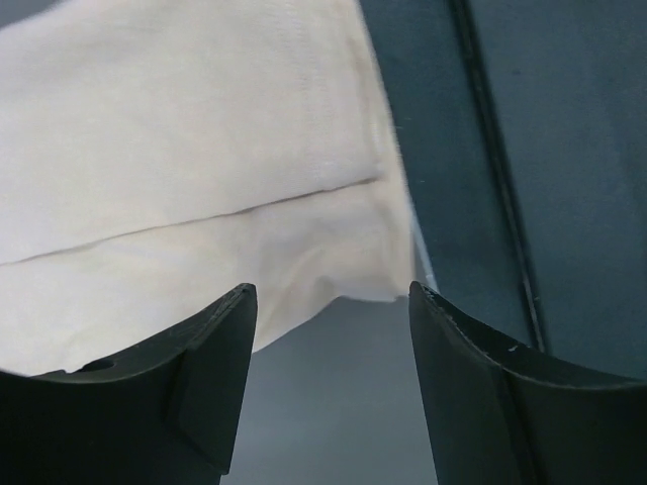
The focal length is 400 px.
Relative to the camera, pixel (176, 306) sits at a depth of 8.3in.
The segment joining pixel (176, 306) and pixel (163, 314) has a length of 0.4in.
The vector from pixel (88, 57) to pixel (82, 102) has a length of 0.8in.
